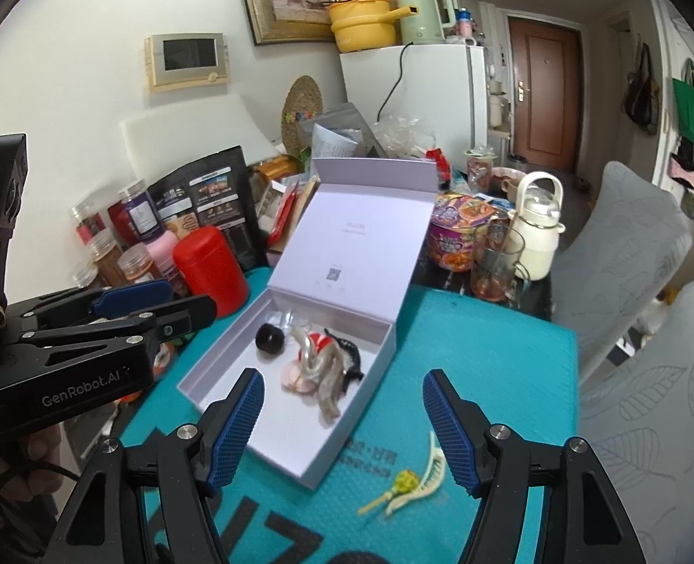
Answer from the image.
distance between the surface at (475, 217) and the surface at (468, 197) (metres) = 0.08
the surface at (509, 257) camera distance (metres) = 0.38
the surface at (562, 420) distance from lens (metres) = 0.26
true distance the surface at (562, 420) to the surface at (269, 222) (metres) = 0.58
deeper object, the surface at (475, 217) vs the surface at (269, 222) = surface at (269, 222)
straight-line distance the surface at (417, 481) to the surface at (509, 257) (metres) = 0.32
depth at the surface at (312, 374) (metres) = 0.34
